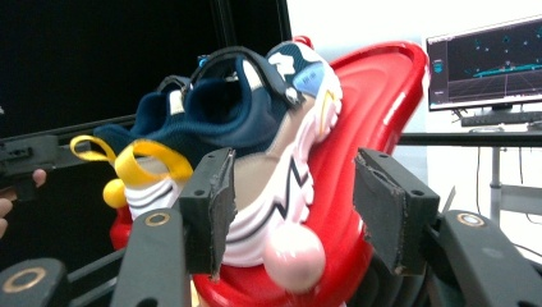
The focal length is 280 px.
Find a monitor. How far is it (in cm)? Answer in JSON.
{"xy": [485, 59], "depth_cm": 123.8}
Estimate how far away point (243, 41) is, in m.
1.521
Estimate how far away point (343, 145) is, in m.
0.226
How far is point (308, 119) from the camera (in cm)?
20.7
